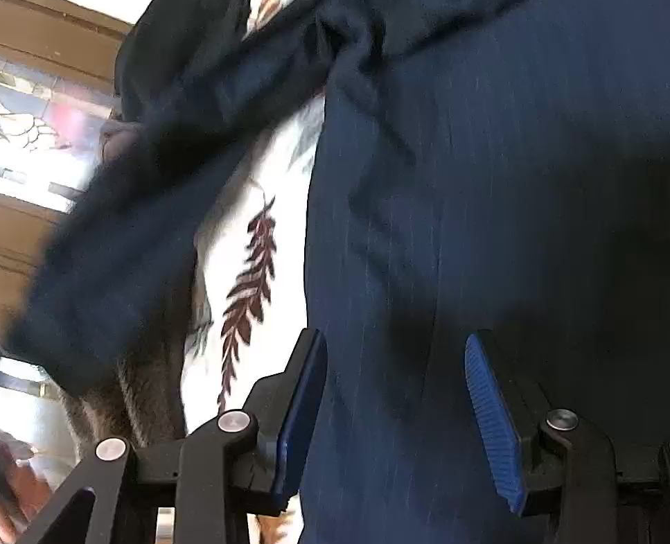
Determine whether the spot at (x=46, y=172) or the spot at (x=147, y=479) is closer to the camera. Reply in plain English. Should be the spot at (x=147, y=479).
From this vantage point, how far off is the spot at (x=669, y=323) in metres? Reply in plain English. 0.092 m from the camera.
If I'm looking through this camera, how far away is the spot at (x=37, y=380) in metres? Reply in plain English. Close to 0.809 m.
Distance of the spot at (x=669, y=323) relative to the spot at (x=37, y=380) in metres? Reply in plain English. Somewhere around 1.109 m.
